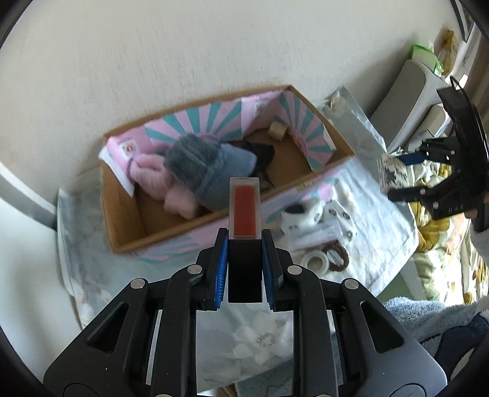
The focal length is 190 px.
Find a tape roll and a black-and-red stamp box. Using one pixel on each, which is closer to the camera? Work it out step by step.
Tape roll: at (315, 261), depth: about 25.5 cm
Black-and-red stamp box: at (244, 214), depth: about 11.7 cm
Depths: 11.7 < 25.5
Closer: black-and-red stamp box
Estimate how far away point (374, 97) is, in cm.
35.5
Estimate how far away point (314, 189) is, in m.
0.25
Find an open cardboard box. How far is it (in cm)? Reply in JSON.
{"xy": [128, 220], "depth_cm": 21.3}
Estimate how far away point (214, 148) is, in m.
0.24
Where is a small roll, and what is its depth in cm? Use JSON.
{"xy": [277, 131], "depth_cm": 32.1}
